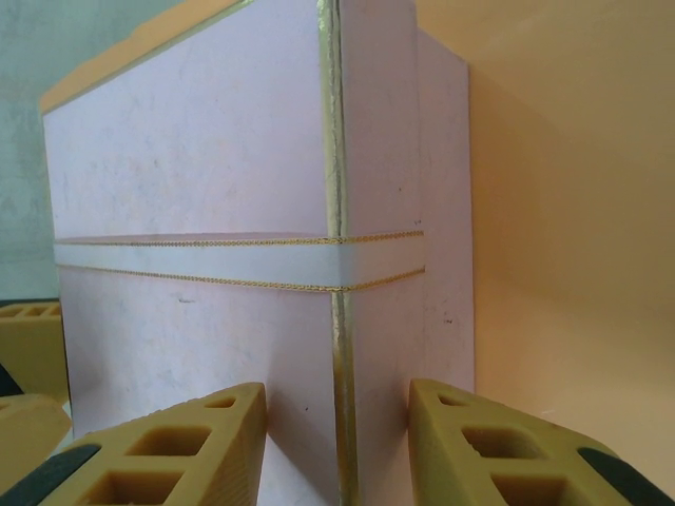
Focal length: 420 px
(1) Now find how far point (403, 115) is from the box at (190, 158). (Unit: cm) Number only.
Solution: 5.2
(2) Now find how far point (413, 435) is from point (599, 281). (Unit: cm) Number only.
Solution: 6.5
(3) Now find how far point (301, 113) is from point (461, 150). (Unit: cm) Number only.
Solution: 6.2
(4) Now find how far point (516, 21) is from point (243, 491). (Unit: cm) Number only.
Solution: 13.4
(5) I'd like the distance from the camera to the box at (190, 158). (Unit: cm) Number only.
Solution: 10.2
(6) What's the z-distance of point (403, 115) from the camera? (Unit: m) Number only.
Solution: 0.088
